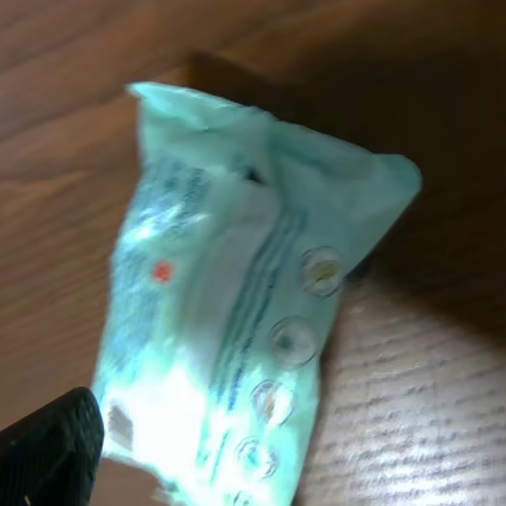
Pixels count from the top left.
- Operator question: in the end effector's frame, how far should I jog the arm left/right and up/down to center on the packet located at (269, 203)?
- left: 0.5 in, up: 1.3 in
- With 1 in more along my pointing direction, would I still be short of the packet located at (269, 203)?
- yes
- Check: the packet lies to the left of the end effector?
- yes
